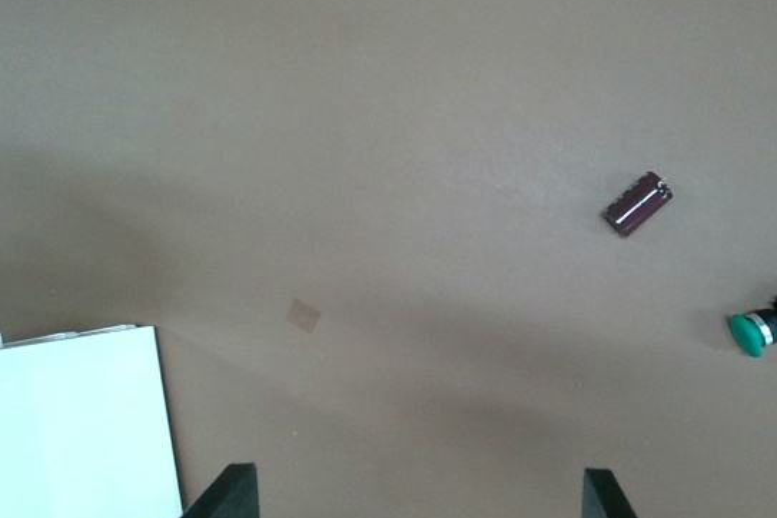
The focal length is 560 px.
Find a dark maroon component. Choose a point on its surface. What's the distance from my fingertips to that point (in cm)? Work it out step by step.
Where the fingertips would meet: at (425, 480), depth ~ 16.4 cm
Dark maroon component: at (647, 196), depth ~ 45.0 cm
Ahead = object depth - fingertip depth = 45.0 - 16.4 = 28.6 cm
Right of the fingertips ~ 16.2 cm
Down from the fingertips ~ -12.6 cm
Total distance = sqrt(ahead**2 + right**2 + down**2) = sqrt(28.6**2 + 16.2**2 + (-12.6)**2) = 35.2 cm
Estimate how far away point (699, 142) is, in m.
0.467
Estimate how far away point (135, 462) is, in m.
0.512
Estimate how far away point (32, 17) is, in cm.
55.5
